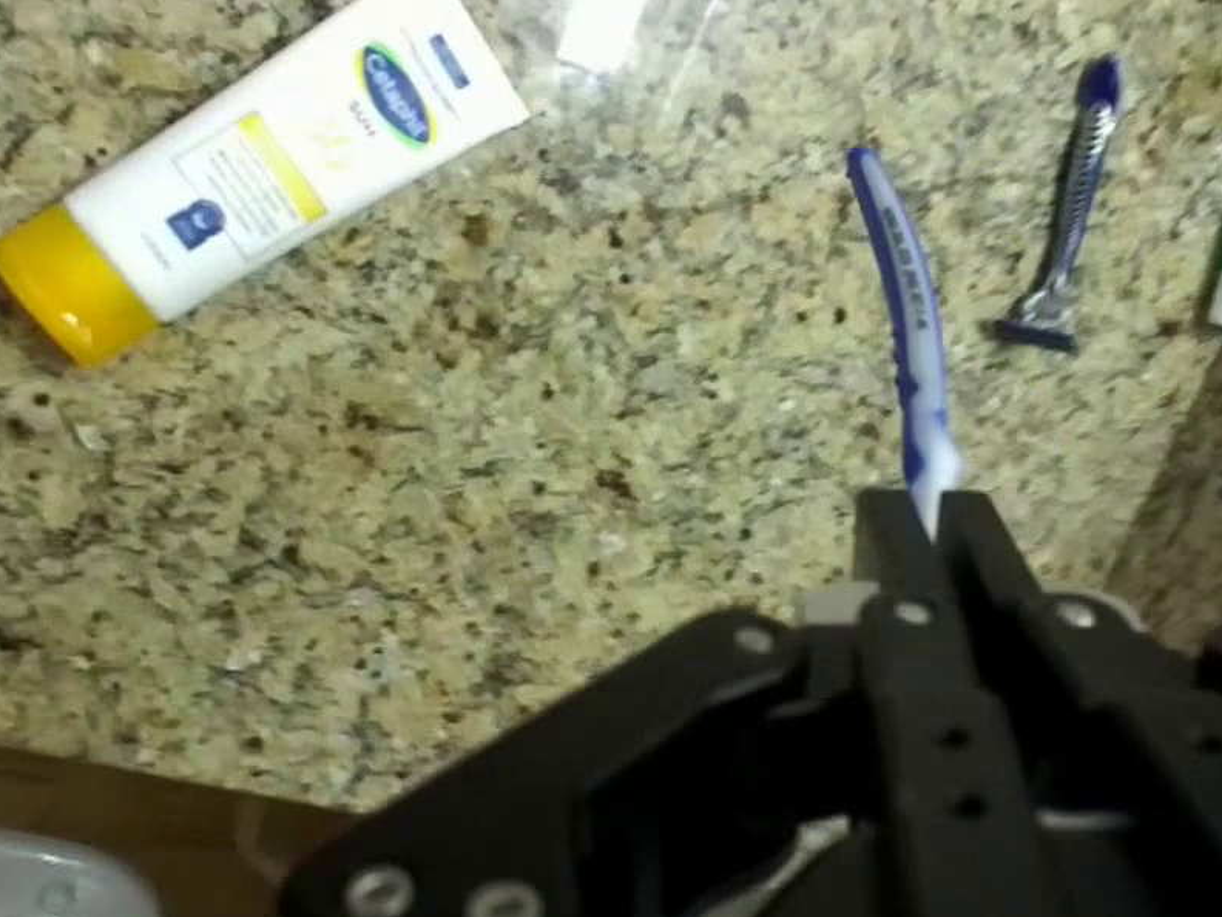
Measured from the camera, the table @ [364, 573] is 0.42 m away.
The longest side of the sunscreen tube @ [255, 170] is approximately 0.16 m.
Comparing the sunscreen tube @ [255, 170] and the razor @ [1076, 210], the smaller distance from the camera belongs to the sunscreen tube.
